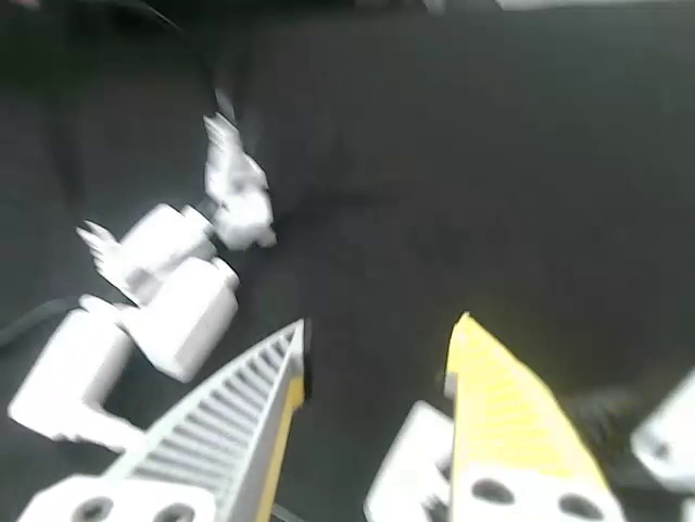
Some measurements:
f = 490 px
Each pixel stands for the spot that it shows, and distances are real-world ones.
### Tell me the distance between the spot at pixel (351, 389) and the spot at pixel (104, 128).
Straight-line distance, the spot at pixel (351, 389) to the spot at pixel (104, 128): 24.2 cm.

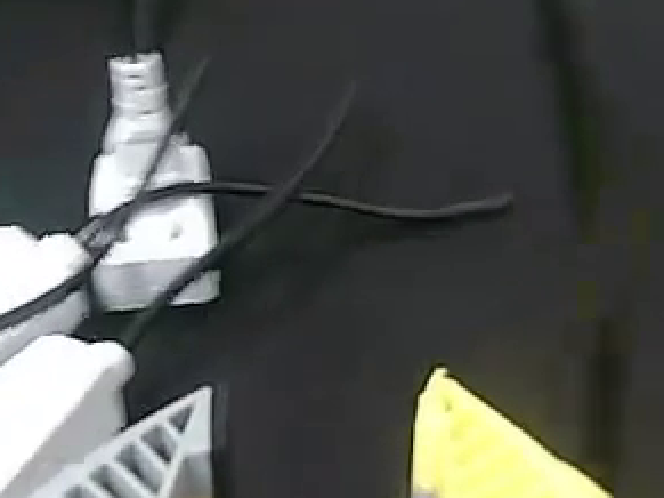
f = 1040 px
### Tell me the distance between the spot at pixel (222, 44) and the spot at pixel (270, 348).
Straight-line distance, the spot at pixel (222, 44) to the spot at pixel (270, 348): 13.3 cm.

